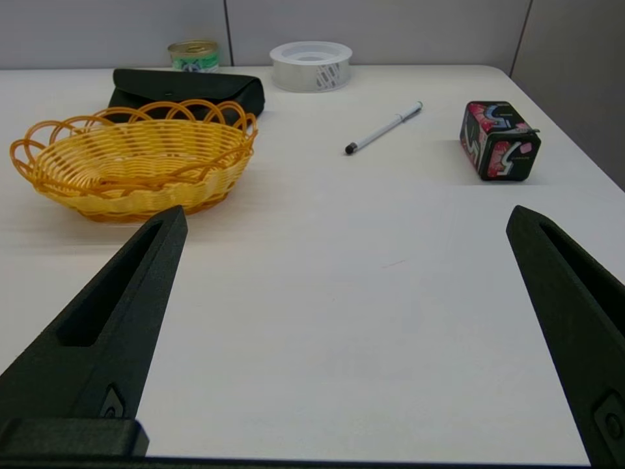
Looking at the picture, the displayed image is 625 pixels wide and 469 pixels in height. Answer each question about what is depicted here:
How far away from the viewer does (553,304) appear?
10.2 cm

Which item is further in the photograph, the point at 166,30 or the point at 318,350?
the point at 166,30

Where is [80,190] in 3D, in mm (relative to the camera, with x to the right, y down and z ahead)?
(-163, -31, 292)

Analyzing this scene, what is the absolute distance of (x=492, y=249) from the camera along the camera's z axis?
0.296 metres

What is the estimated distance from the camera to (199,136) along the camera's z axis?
380mm

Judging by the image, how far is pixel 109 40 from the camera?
23.65 inches

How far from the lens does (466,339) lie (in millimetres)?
235

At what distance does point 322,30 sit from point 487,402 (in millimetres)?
529

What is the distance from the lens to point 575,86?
640 millimetres

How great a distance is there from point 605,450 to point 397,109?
1.494 ft

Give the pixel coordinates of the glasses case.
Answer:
(185, 88)

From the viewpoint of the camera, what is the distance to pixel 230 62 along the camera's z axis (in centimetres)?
62.1

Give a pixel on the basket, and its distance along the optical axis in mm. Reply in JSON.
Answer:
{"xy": [134, 160], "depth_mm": 376}

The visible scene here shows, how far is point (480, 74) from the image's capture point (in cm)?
59.2

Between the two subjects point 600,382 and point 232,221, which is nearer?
point 600,382

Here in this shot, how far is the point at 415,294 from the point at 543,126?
12.17 inches

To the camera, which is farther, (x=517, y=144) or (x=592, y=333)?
(x=517, y=144)

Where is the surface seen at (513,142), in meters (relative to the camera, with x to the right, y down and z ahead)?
(0.165, -0.075, 0.345)

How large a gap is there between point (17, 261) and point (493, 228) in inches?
13.51
